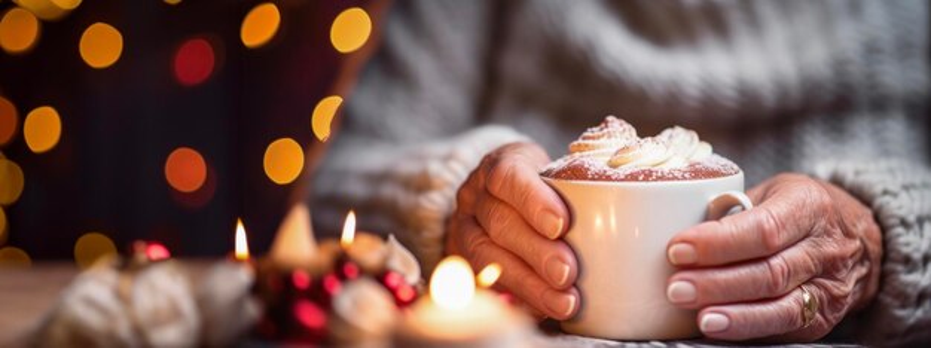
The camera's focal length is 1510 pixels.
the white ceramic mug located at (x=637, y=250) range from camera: 69 cm.
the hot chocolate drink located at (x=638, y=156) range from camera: 70 cm.
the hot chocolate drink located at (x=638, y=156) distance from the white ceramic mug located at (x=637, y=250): 4 cm.
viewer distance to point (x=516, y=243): 75 cm.
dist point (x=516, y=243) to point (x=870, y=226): 22 cm.
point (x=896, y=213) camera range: 85 cm.
